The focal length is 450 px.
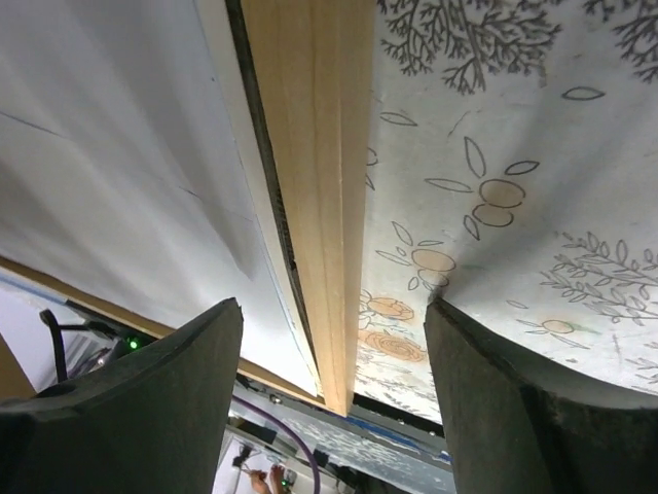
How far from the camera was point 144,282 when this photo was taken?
0.907 feet

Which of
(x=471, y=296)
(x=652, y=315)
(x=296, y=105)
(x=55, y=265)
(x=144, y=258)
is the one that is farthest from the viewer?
(x=55, y=265)

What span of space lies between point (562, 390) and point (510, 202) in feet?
0.137

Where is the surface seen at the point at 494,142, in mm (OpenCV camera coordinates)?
(32, -20, 85)

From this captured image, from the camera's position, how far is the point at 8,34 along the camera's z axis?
11.8 cm

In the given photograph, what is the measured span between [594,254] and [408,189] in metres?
0.044

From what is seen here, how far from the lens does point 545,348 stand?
0.473ft

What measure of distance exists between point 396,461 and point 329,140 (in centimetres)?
47.9

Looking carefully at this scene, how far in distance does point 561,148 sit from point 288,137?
0.053m

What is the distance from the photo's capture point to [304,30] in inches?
2.86

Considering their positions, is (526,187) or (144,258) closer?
(526,187)

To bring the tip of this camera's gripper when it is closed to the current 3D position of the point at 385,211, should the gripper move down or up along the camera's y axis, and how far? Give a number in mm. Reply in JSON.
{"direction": "up", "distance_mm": 29}

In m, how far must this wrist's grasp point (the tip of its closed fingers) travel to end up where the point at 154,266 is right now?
0.129

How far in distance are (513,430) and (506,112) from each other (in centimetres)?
5.4

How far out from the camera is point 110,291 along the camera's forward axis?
0.344m

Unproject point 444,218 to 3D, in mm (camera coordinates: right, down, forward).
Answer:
(29, -7, 110)

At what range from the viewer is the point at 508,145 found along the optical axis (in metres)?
0.084

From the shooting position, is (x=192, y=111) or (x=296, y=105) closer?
(x=296, y=105)

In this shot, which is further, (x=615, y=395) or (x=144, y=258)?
(x=144, y=258)

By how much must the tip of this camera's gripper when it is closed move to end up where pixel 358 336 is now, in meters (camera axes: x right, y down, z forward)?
(0.012, 0.021, 0.057)

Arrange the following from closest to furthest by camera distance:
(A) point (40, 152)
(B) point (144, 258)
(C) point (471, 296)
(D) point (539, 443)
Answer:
1. (D) point (539, 443)
2. (C) point (471, 296)
3. (A) point (40, 152)
4. (B) point (144, 258)

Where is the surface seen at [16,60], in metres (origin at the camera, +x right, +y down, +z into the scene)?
(-0.089, -0.053, 0.127)

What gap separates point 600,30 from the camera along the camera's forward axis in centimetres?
6.1

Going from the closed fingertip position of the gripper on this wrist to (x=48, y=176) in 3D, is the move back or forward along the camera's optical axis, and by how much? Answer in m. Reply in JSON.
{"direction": "forward", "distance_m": 0.042}

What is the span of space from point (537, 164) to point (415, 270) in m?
0.058

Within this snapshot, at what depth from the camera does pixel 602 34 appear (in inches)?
2.43

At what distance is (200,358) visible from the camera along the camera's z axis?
10.2 cm
